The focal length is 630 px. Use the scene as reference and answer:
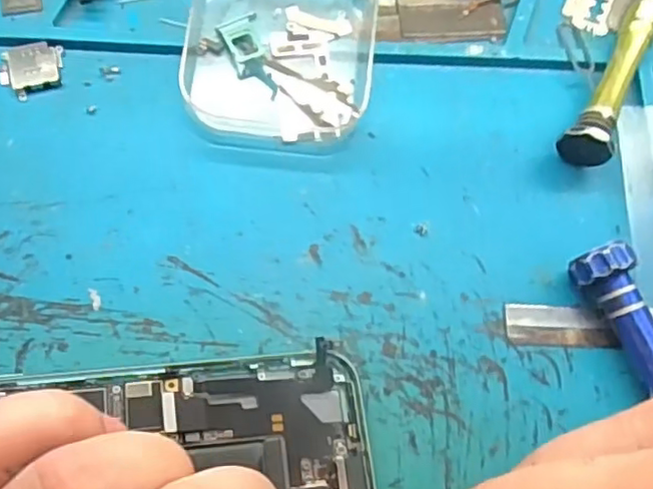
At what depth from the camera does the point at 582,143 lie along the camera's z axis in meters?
0.223

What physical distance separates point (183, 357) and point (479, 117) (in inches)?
5.23

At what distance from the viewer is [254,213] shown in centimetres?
21.0

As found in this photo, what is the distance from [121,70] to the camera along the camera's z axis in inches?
8.75

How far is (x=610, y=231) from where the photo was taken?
22.5 cm

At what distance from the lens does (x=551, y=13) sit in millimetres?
253

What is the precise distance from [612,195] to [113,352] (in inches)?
6.74

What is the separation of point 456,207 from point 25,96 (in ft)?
0.502

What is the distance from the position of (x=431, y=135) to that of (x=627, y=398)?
0.105m

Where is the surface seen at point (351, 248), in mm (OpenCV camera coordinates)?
(7, 2, 211)

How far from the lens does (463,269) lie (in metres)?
0.213

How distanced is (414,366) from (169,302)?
7.9 centimetres

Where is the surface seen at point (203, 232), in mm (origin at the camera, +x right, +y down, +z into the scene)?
(-41, -4, 205)

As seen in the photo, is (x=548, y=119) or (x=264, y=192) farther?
(x=548, y=119)

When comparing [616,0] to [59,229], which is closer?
[59,229]

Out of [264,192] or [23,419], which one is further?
[264,192]

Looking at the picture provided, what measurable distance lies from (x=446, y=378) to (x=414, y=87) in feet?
0.343

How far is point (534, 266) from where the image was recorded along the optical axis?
8.56 inches

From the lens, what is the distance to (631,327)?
7.97 inches

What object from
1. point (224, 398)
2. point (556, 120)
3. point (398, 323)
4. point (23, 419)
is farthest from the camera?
point (556, 120)

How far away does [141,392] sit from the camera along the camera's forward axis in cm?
17.7

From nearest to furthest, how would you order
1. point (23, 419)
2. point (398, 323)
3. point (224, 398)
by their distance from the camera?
point (23, 419)
point (224, 398)
point (398, 323)

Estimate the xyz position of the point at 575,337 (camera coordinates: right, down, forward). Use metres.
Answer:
(0.077, 0.030, 0.208)
